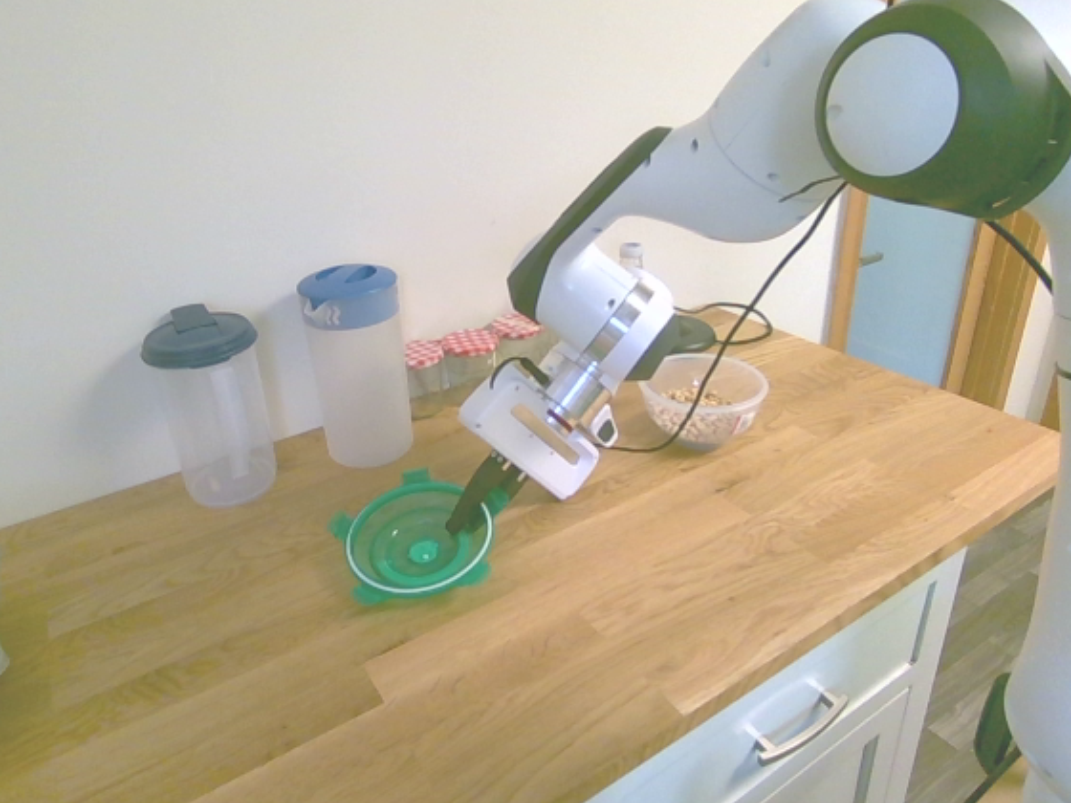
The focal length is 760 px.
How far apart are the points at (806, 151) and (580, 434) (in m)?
0.430
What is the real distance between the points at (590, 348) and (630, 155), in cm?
20.6
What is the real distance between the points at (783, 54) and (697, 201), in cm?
11.8
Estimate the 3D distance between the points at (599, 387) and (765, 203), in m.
0.319
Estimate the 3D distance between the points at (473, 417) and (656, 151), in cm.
32.3
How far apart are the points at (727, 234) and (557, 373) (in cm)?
28.7
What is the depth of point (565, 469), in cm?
87.0
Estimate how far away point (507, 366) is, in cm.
79.0
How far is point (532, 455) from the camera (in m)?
0.833
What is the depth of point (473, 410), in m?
0.786
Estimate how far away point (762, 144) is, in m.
0.516
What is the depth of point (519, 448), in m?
0.818
